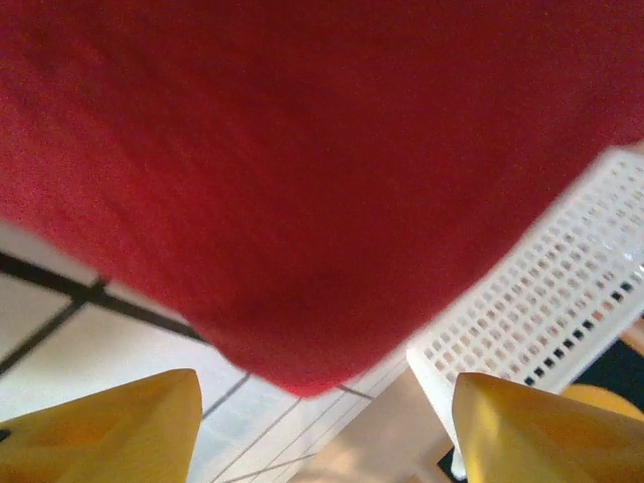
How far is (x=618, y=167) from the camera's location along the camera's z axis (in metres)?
0.356

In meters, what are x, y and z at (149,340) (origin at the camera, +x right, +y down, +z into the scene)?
(-0.045, 0.026, 0.105)

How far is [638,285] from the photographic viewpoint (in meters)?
0.301

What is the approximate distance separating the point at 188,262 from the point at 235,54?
0.141ft

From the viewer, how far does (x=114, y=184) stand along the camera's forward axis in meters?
0.066

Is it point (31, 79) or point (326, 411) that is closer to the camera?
point (31, 79)

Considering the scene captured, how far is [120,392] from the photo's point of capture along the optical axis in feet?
0.252

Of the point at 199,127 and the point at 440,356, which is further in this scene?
the point at 440,356

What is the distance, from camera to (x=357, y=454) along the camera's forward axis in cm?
57.7

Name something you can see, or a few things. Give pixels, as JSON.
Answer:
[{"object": "folded red t-shirt", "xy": [302, 171]}, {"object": "white mesh basket", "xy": [543, 302]}]

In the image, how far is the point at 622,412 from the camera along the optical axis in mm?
529

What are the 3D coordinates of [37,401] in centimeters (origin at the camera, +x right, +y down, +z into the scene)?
(-6.6, 3.7, 9.2)

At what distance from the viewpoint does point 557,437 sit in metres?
0.072

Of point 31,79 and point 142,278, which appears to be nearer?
point 31,79

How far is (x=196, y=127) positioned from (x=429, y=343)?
334 mm

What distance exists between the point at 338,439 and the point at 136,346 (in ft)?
1.813

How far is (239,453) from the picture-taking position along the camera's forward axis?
0.806 ft

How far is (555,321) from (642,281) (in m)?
0.069
